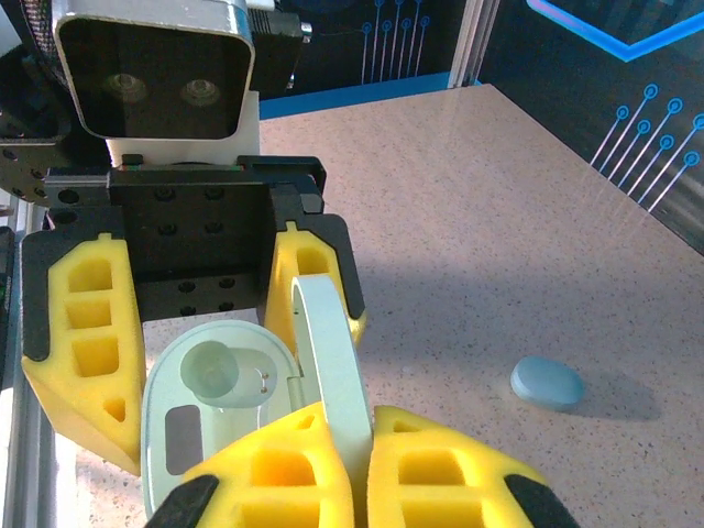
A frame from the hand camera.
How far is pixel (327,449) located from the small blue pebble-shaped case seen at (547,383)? Around 35.7 centimetres.
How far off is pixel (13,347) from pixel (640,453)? Around 56.7 centimetres.
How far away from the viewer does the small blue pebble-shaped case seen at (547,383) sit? Around 37.4 centimetres.
